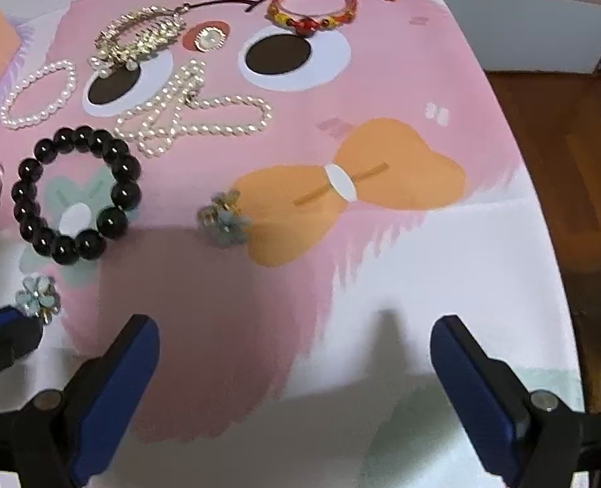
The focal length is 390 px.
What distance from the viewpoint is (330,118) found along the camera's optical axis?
191mm

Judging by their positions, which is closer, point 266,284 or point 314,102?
point 266,284

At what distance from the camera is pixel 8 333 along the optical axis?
13.8 centimetres

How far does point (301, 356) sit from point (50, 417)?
9.8 cm

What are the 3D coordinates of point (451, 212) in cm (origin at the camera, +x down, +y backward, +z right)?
(-1.3, -16.5, 6.7)

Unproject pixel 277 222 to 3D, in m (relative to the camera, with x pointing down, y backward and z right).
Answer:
(-0.009, -0.171, -0.010)

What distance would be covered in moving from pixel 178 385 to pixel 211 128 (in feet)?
0.415

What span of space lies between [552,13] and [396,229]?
1119 millimetres

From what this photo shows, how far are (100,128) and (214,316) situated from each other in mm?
140

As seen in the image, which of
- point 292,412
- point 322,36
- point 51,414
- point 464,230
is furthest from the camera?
point 322,36

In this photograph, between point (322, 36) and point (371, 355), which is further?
point (322, 36)

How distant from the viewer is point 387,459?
128mm

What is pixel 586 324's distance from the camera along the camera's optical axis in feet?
1.078

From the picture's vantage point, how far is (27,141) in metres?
0.214

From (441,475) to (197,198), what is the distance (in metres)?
0.160

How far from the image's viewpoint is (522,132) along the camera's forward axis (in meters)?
0.953

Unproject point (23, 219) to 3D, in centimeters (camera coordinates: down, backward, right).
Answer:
(-1.0, -17.2, -14.9)

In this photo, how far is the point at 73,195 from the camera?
0.190 m

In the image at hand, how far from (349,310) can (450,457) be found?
72mm

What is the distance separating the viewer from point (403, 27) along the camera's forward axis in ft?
0.713

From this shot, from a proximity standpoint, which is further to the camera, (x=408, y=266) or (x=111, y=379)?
(x=408, y=266)

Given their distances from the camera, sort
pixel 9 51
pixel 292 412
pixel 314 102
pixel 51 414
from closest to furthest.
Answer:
pixel 51 414
pixel 292 412
pixel 314 102
pixel 9 51

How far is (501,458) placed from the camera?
0.228 ft
